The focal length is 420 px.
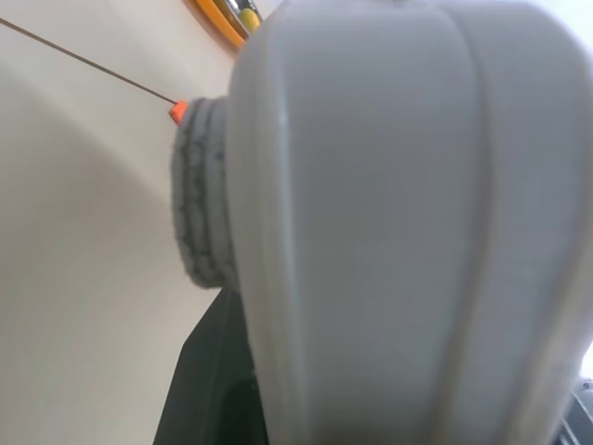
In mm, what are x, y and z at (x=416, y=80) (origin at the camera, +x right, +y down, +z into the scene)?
(14, -17, 49)

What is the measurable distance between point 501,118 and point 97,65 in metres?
0.231

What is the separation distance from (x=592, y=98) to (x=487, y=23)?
15 mm

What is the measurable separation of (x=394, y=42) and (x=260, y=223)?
2.8 centimetres

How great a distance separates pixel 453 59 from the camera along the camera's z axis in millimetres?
50

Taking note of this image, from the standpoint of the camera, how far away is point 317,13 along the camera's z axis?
0.176 feet

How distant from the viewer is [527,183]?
48 mm

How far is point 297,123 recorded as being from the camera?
48 mm

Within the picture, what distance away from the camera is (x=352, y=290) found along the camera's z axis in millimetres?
50

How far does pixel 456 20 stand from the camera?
2.05 inches

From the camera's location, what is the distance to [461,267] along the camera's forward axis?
50 millimetres

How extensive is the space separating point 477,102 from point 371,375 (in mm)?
36

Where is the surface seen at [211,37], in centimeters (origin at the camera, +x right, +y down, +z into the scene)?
(-8.1, -17.8, 39.5)

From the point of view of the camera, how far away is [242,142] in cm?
5.0

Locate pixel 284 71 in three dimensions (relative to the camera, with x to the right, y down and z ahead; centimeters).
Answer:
(-0.1, -1.8, 5.0)

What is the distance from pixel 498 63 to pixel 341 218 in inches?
1.05

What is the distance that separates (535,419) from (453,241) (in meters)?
0.027

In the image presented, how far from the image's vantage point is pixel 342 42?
0.051m
